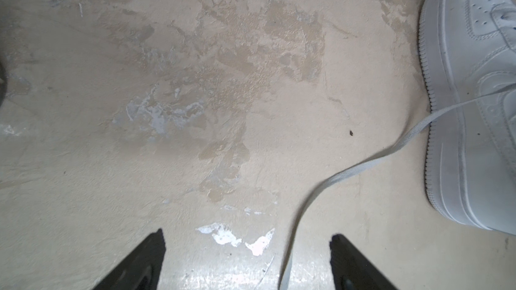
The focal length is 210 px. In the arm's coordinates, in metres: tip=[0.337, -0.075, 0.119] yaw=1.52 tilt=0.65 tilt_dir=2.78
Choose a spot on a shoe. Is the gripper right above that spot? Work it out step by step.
Shoe: pixel (490, 103)
Going straight down, the gripper lands at: (219, 203)
Error right in the image ≈ 0.256 m
Error up in the image ≈ 0.086 m
Image right, in the arm's axes = (cos(yaw), sin(yaw)) = (cos(1.52), sin(1.52)) = (0.051, 0.999)
Image up, in the arm's axes = (-sin(yaw), cos(yaw)) = (-0.999, 0.051)
Move = error right × image right + error up × image up = 0.256 × (0.051, 0.999) + 0.086 × (-0.999, 0.051) = (-0.073, 0.260) m
New position = tip + move = (0.337, -0.075) + (-0.073, 0.260) = (0.264, 0.185) m
Distance to move = √((-0.073)² + 0.260²) = 0.270 m
Lined up (within 0.02 m)? 0.270 ≥ 0.02, so no
